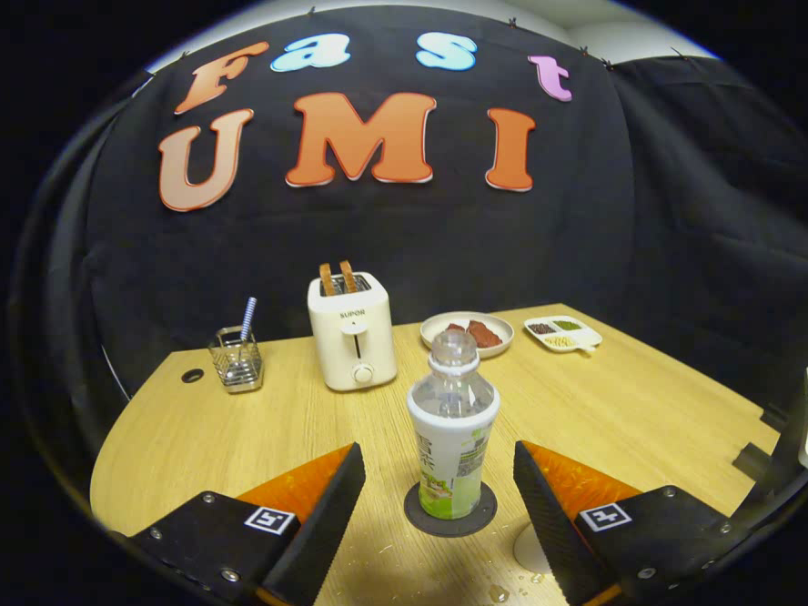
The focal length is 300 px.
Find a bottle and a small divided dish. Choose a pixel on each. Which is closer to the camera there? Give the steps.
Bottle: at (452, 431), depth: about 15.7 cm
Small divided dish: at (562, 335), depth: about 60.9 cm
Comparison: 15.7 < 60.9
Closer: bottle
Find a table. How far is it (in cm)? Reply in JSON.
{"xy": [651, 413], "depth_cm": 36.7}
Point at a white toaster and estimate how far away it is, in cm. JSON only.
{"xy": [352, 335], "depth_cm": 39.6}
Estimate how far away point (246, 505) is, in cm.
6.6
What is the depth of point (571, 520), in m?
0.071
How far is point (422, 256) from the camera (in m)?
0.690
